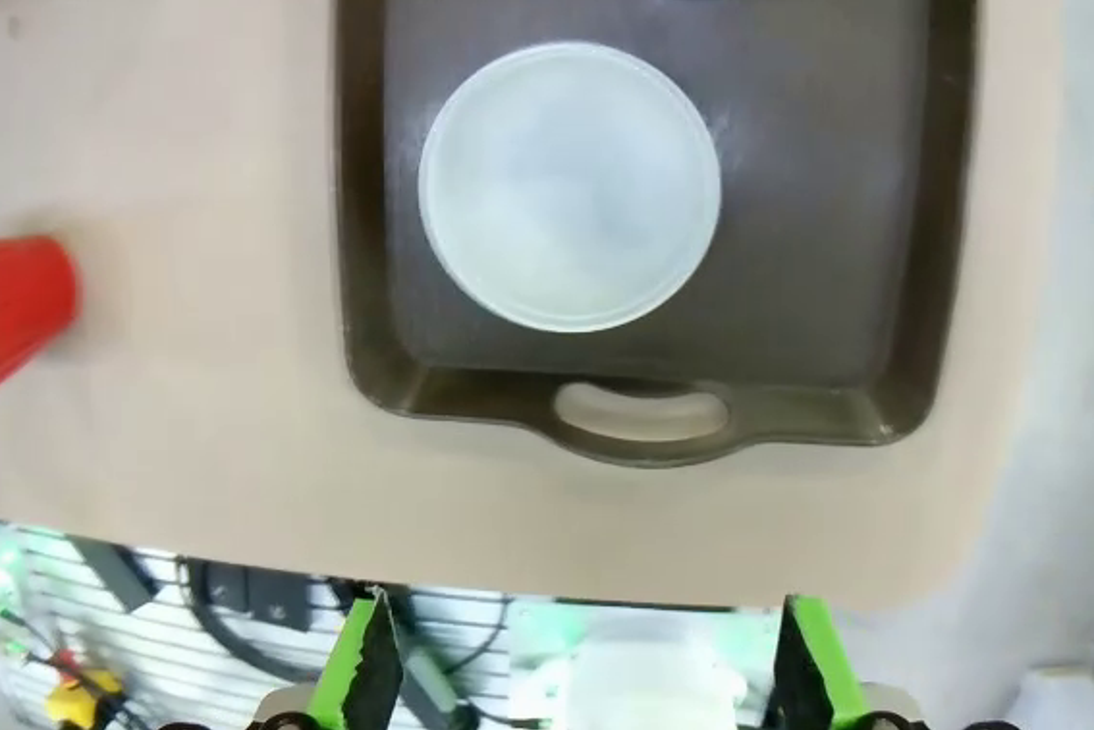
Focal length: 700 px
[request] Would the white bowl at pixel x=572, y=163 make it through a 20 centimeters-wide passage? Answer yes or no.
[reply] Yes
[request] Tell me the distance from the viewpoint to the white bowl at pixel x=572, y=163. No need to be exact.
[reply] About 30 centimeters
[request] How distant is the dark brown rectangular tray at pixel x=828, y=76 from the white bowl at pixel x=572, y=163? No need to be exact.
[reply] About 13 centimeters
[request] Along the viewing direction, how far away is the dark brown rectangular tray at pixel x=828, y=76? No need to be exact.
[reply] About 28 centimeters
